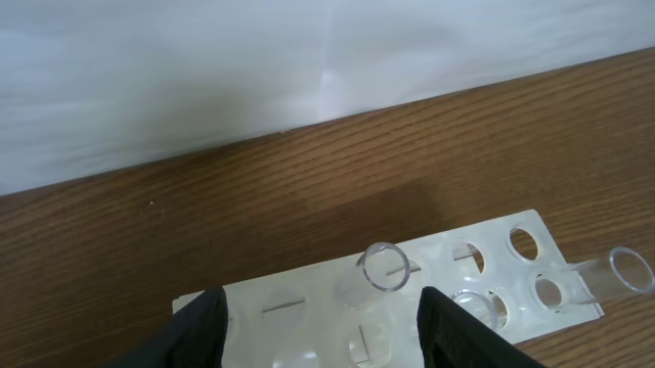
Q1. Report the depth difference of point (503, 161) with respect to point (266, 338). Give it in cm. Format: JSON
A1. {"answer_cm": 15.7}

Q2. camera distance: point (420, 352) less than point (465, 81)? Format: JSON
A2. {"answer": true}

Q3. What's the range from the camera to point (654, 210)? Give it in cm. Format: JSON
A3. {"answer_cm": 27.8}

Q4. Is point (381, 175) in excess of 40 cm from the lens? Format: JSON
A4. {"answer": false}

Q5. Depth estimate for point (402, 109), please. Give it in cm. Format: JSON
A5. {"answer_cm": 31.2}

